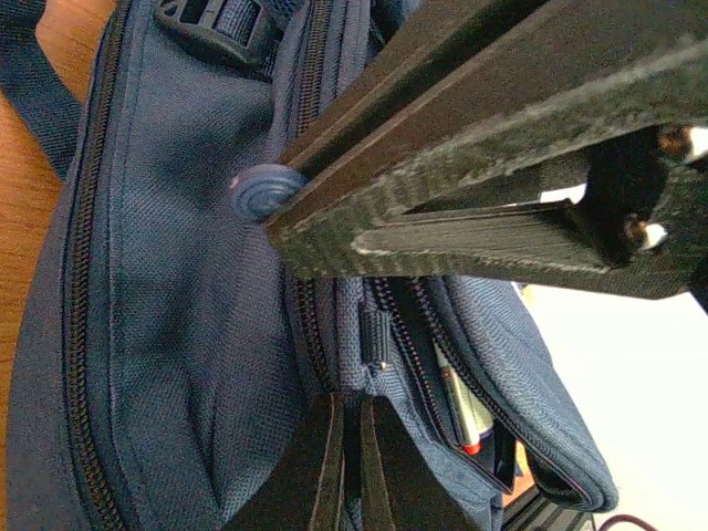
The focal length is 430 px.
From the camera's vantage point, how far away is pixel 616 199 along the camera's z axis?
80 mm

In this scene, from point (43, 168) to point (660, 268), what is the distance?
207mm

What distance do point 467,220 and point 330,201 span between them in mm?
30

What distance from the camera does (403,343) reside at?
0.111m

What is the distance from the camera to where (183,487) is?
0.323 feet

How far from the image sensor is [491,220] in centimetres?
8.6

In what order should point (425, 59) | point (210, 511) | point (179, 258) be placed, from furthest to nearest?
point (179, 258), point (210, 511), point (425, 59)

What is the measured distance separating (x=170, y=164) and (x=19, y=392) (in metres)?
0.079

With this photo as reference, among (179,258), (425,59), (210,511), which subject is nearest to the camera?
(425,59)

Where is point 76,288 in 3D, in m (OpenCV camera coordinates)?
(-0.069, 0.005, 0.109)

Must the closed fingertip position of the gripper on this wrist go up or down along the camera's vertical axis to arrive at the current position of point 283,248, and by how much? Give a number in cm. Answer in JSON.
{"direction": "up", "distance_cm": 3.8}

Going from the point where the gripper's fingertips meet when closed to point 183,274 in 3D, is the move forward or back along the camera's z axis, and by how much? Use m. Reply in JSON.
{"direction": "forward", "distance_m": 0.025}

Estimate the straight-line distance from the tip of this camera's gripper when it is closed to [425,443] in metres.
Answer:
0.053

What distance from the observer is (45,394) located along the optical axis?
0.111 metres

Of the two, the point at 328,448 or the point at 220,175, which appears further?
the point at 220,175

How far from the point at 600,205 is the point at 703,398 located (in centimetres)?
68.8

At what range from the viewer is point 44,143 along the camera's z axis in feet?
0.561

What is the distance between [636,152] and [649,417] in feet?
2.322

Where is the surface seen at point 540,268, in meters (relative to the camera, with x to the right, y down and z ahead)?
(0.037, 0.000, 0.083)

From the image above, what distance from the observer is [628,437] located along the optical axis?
2.059 feet

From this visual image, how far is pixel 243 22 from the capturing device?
138mm

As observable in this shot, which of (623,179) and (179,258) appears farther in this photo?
(179,258)

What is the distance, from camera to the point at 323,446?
0.228 feet

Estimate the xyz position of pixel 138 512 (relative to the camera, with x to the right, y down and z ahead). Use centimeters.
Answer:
(-4.7, 5.5, 9.6)

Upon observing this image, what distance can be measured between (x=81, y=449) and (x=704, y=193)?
135 mm

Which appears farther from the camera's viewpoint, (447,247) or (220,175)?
(220,175)

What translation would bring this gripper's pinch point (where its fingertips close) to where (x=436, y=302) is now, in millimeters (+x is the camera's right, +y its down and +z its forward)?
(21, -26, 13)
